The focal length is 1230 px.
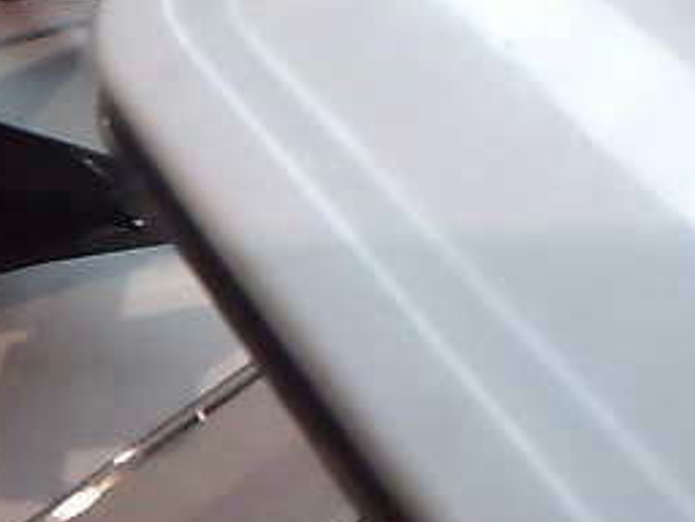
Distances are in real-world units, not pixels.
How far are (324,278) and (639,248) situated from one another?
23 millimetres

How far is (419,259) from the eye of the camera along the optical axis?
0.091 metres

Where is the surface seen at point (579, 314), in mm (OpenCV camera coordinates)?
(16, 4, 86)

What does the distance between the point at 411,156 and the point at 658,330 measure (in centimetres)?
2.5

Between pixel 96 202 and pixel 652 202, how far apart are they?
195 millimetres

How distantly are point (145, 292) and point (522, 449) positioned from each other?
0.239 metres

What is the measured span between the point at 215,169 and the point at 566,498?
0.040m

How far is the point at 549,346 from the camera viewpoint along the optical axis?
8.5cm

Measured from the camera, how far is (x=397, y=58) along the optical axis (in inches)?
4.08

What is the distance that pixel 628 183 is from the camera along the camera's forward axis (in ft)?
0.298

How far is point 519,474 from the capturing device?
0.263 feet

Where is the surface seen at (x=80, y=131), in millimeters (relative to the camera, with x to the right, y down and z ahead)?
(-77, -37, 355)

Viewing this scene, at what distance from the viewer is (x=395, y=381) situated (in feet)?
0.282

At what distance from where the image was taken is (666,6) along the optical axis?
9.9cm

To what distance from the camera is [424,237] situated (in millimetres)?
93

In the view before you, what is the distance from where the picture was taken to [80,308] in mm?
315

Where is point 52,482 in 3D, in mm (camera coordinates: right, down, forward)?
(-67, 50, 287)

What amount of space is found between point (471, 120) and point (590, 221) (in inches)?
0.55
